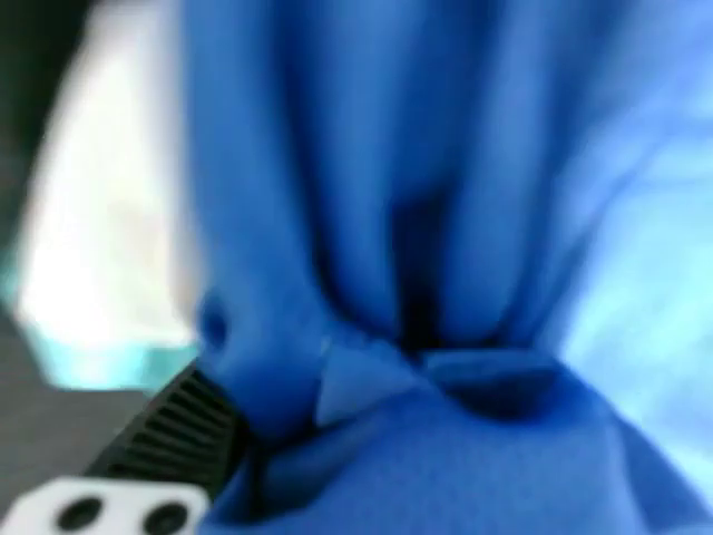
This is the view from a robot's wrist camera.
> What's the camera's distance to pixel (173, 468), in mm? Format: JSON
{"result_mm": 83}
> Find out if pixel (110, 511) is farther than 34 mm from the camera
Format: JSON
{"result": true}
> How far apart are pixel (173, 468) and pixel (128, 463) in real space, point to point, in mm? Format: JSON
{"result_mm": 7}
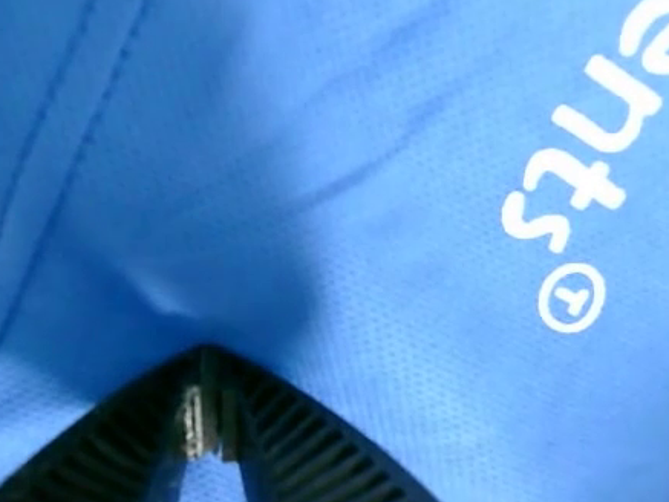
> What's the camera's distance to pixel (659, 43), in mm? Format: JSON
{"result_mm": 135}
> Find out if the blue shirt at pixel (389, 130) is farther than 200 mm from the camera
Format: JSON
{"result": false}
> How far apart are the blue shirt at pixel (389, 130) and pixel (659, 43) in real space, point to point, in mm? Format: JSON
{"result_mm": 53}
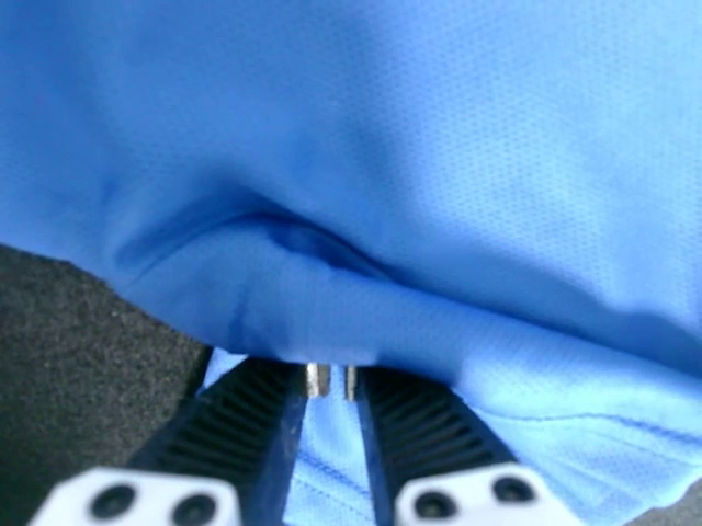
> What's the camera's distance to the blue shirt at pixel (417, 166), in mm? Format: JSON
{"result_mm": 110}
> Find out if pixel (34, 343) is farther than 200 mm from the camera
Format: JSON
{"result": false}
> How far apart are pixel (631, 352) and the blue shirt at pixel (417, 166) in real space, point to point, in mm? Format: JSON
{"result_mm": 72}
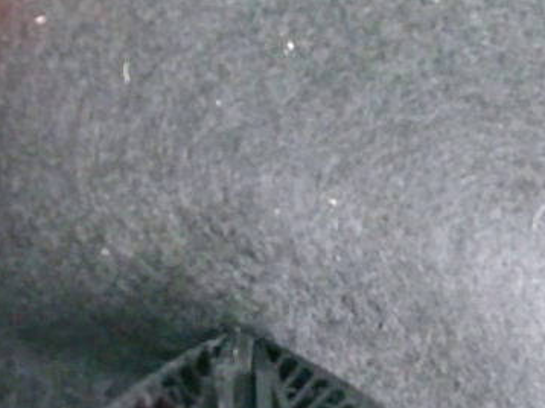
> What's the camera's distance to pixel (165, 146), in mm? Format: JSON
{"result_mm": 110}
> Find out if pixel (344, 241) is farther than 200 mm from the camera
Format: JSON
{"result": false}
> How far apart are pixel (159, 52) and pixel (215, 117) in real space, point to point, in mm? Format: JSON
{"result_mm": 13}
